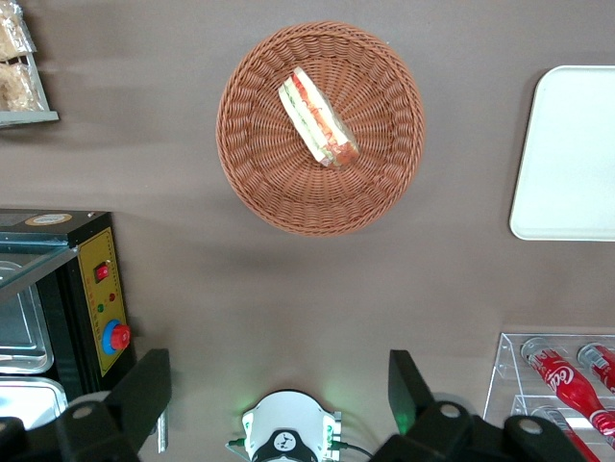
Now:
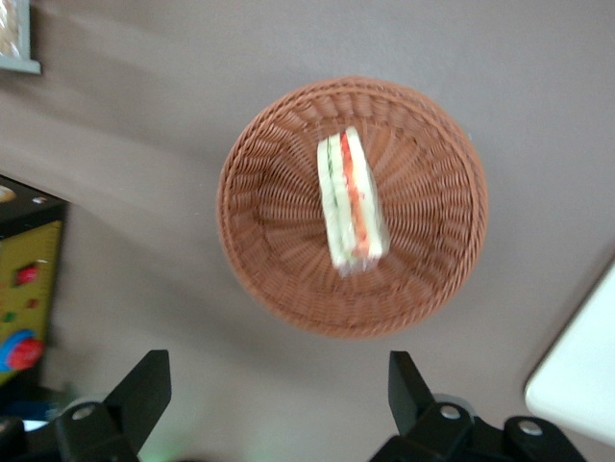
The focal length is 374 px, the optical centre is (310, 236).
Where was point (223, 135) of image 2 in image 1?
[207, 114]
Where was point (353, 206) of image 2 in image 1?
[316, 118]
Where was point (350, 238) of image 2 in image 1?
[322, 139]
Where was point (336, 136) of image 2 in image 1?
[289, 79]
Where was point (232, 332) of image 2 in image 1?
[268, 269]
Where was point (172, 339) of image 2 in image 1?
[227, 293]
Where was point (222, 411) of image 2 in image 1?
[284, 338]
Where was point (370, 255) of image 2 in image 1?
[339, 145]
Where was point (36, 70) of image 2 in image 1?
[56, 117]
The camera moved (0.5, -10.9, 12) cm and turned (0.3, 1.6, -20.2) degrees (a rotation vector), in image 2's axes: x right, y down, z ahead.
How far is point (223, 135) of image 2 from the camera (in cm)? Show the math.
Same point in image 1: (207, 114)
Lens distortion: small
Without the rotation = (207, 114) rotated by (-0.3, -1.6, 20.2) degrees = (245, 85)
Disparity in y = 85 - 135 = -50 px
Pixels from centre = 85 - 236 = -151 px
Depth = (focal length · move down - pixels from centre · move ahead) / disparity = (374 · (-10.9) - (-151) · 12) / (-50) = (-4076.6 - (-1812)) / (-50) = -2264.6 / (-50) = 45.3 cm
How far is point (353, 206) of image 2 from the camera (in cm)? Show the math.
Same point in image 1: (316, 118)
Lens distortion: small
Without the rotation = (316, 118) rotated by (-0.3, -1.6, 20.2) degrees = (346, 128)
Disparity in y = 128 - 206 = -78 px
Pixels from centre = 128 - 236 = -108 px
Depth = (focal length · move down - pixels from centre · move ahead) / disparity = (374 · (-10.9) - (-108) · 12) / (-78) = (-4076.6 - (-1296)) / (-78) = -2780.6 / (-78) = 35.6 cm
